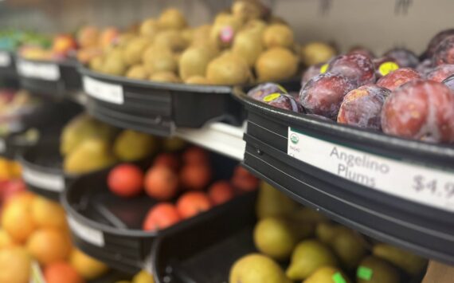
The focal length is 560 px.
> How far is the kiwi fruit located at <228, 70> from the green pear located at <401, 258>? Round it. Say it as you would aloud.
Thirty-four centimetres
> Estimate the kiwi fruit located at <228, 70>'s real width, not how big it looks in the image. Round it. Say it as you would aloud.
Five centimetres
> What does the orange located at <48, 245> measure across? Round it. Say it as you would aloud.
Seven centimetres
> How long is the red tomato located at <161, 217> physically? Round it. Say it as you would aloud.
Six centimetres
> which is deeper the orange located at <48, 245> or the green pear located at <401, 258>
The orange
